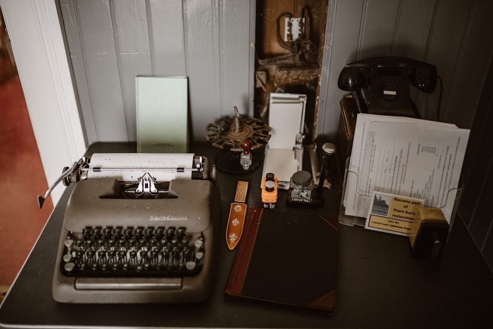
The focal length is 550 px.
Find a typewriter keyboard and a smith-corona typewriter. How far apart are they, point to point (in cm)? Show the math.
Typewriter keyboard: pixel (133, 252), depth ~ 99.4 cm
Smith-corona typewriter: pixel (137, 229), depth ~ 99.6 cm
Gap across the image ~ 4.3 cm
Depth gap = 99.6 - 99.4 = 0.2 cm
Total distance = sqrt(gap across the image**2 + depth gap**2) = sqrt(4.3**2 + 0.2**2) = 4.3 cm
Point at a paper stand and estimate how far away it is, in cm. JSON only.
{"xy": [362, 220], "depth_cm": 113.4}
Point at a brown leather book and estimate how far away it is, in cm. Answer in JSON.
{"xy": [287, 260], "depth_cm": 102.7}
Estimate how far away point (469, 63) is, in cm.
124.5
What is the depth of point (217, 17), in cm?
122.8
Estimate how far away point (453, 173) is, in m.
1.041
